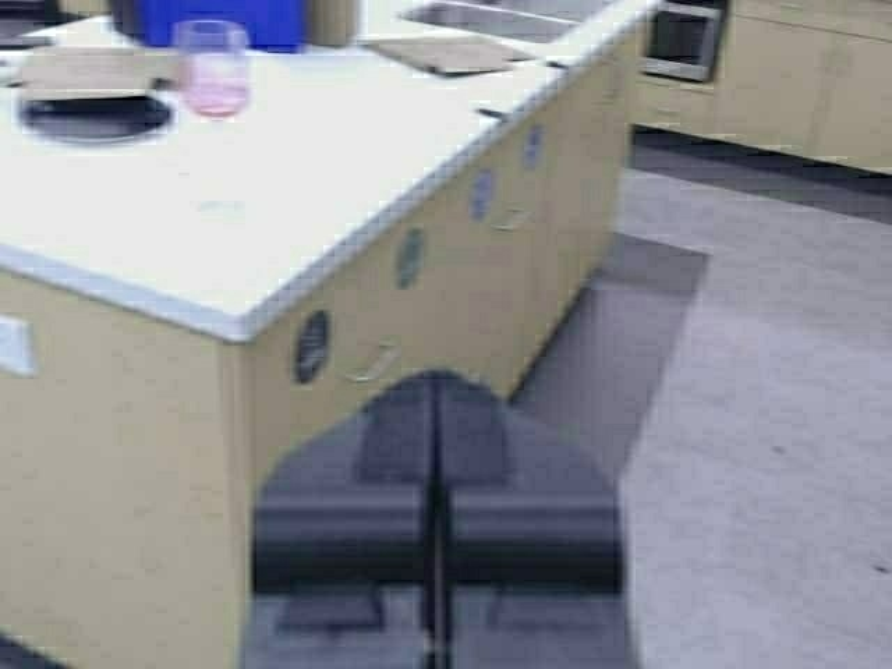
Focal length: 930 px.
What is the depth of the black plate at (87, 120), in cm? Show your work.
Real size: about 19.7 cm
Opposite edges: (24, 123), (170, 118)
Size in pixels = sqrt((170 - 24)^2 + (123 - 118)^2) = 146 px
Depth = focal length * real size / size in pixels = 930 * 19.7 / 146 = 125.5 cm
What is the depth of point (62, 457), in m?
1.185
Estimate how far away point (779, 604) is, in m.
1.850
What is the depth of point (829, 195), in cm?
385.6
